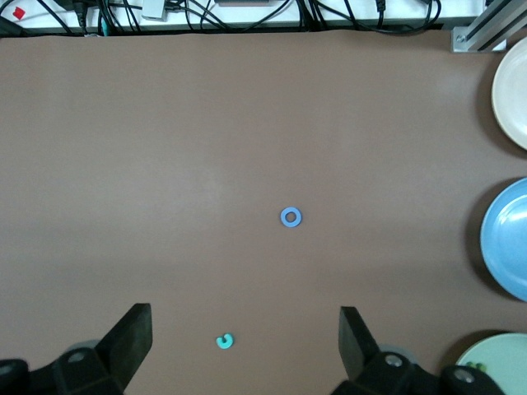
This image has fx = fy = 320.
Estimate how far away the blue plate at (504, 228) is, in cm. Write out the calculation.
Real span ≈ 15.1 cm
Opposite edges: (503, 190), (503, 287)
Apparent span = 287 − 190 = 97 px
Depth = focal length × real span ÷ apparent span = 320 × 15.1 ÷ 97 = 49.8 cm
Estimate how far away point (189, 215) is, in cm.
54.3
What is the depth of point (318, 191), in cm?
52.8
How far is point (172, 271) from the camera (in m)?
0.54
